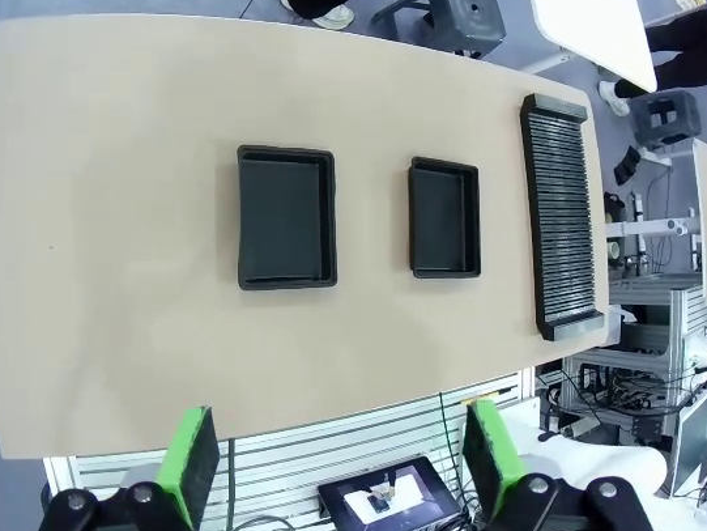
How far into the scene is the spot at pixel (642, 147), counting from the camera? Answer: About 105.5 inches.
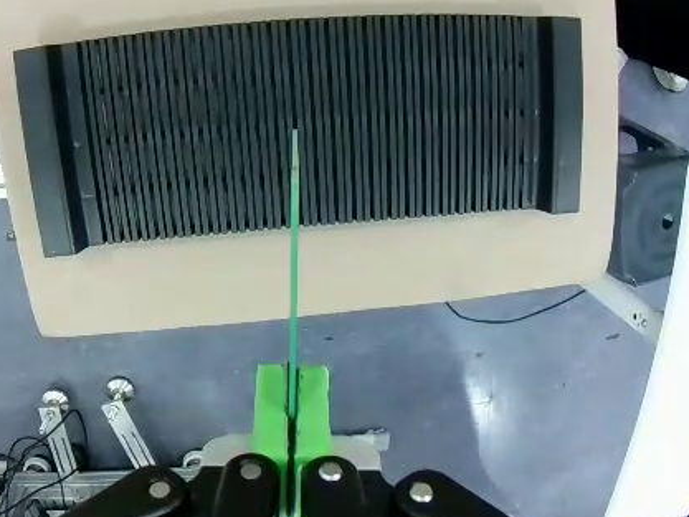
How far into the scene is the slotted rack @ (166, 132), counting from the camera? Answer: About 18.5 inches.
